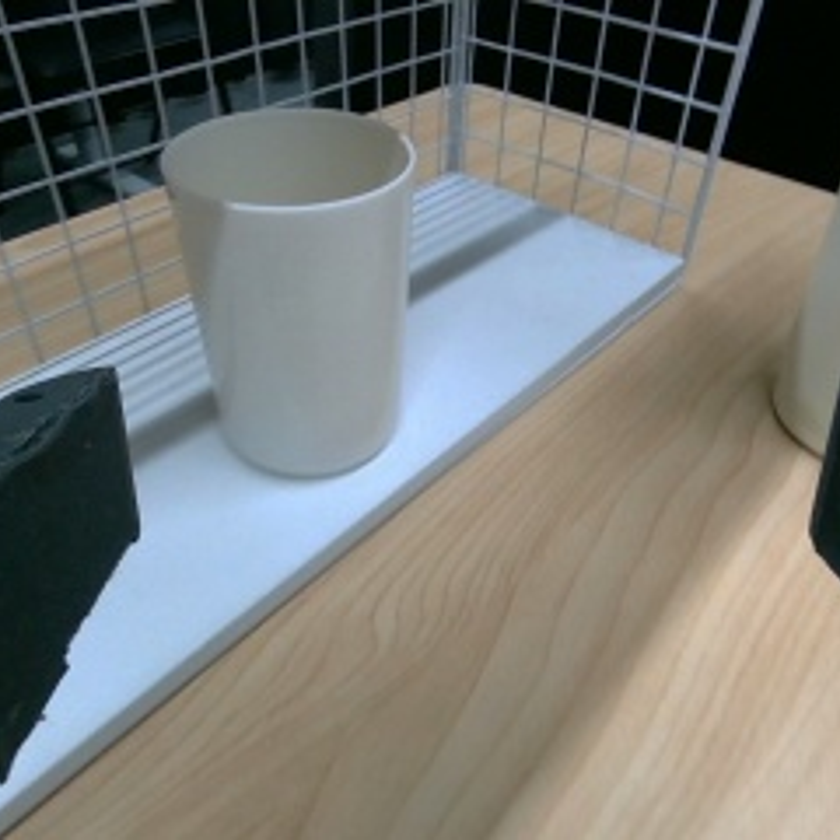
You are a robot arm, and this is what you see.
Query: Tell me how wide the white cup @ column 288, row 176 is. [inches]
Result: ~2.5 inches
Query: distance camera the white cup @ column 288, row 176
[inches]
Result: ~9.9 inches
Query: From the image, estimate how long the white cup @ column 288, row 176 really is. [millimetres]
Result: ~117 millimetres
